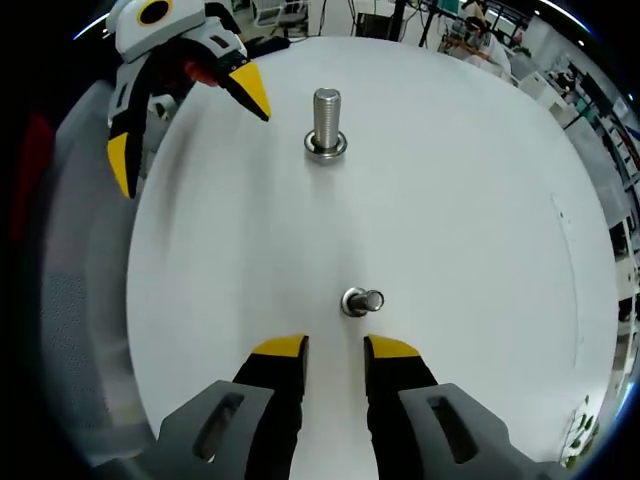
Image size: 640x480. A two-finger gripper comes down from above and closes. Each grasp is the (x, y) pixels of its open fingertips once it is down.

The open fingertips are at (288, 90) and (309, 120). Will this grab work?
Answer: No

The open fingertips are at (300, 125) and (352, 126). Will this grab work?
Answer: Yes

